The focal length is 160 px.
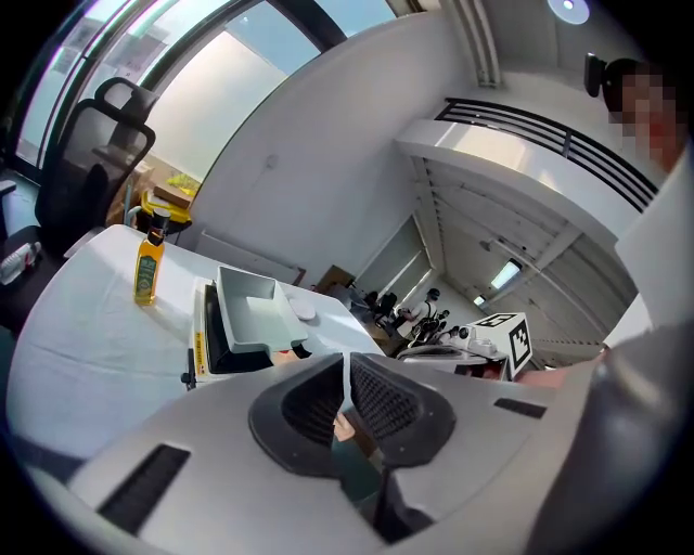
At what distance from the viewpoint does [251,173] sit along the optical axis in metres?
1.067

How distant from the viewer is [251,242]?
139.1cm

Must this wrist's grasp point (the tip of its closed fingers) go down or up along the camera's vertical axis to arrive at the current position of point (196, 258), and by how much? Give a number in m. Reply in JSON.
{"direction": "up", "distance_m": 0.116}

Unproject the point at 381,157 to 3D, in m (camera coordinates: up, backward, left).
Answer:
(1.355, -1.614, -0.389)

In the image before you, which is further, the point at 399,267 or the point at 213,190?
the point at 399,267

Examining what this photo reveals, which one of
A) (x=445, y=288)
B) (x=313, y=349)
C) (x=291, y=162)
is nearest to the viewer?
(x=313, y=349)

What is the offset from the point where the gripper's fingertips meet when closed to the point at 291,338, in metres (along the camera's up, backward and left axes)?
(-0.077, -0.207, 0.124)

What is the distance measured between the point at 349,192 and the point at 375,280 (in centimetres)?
220.8

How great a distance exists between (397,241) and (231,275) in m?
3.164

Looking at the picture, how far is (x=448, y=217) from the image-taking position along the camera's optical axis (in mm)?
2574

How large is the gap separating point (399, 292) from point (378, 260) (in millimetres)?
1783

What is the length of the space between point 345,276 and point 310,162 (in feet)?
5.265

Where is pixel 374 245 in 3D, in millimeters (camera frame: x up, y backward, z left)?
(468, -2454, -420)

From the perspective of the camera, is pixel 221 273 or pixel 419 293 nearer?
pixel 221 273

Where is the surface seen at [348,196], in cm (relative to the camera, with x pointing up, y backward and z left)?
(88.2, -171.1, -1.7)

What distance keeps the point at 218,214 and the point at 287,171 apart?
67.8 centimetres

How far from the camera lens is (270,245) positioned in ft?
5.012

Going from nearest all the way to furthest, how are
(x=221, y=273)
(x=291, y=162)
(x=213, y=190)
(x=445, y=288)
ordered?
1. (x=221, y=273)
2. (x=213, y=190)
3. (x=291, y=162)
4. (x=445, y=288)

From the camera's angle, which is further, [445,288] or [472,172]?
[445,288]

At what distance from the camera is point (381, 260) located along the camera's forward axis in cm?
321.9

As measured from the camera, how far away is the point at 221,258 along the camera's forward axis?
1.151 m

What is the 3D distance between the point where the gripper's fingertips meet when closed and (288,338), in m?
0.255

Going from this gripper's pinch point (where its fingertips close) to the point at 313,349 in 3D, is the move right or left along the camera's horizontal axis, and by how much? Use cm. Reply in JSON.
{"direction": "left", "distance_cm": 12.2}

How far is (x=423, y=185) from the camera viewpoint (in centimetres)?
212.7

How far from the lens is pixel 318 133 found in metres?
1.146

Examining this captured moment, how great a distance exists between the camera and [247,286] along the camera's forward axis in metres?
0.344

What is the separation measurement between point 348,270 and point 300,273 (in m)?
0.760
